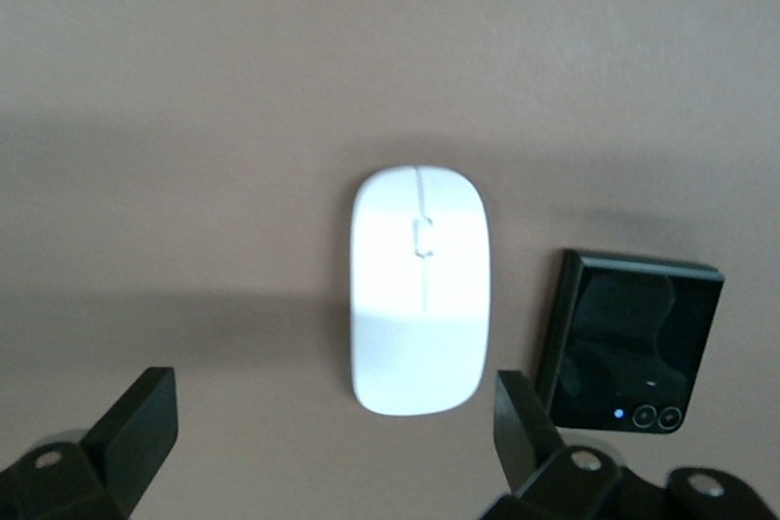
**Question:** gripper aperture needed for the phone at pixel <629, 341>?
Options: 13.1 centimetres | 7.4 centimetres | 23.1 centimetres
**Answer:** 7.4 centimetres

**Question:** Can you estimate how wide the mouse at pixel <420, 288> actually is?
Options: 5.6 centimetres | 10.1 centimetres
**Answer:** 5.6 centimetres

**Question:** I need the length of the mouse at pixel <420, 288>.
Options: 10.8 centimetres | 2.3 centimetres | 1.0 centimetres | 4.9 centimetres
**Answer:** 10.8 centimetres

**Question:** Let me check the distance from the mouse at pixel <420, 288> to the phone at pixel <629, 341>.
Options: 22.5 centimetres | 10.6 centimetres
**Answer:** 10.6 centimetres

